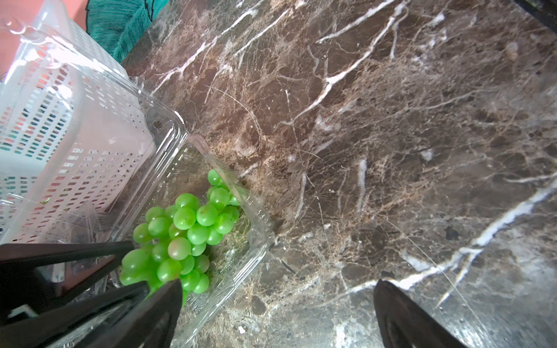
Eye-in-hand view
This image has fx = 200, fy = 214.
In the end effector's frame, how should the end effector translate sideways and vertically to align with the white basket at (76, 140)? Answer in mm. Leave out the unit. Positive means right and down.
-204, -32
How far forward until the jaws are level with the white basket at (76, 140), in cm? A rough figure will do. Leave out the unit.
13
